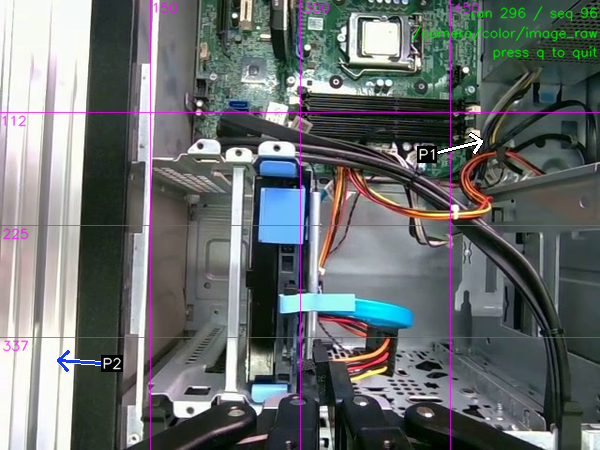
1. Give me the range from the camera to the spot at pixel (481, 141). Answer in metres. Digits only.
0.314
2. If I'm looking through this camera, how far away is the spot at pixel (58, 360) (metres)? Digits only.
0.323
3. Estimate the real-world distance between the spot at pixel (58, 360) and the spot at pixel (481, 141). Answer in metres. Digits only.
0.415
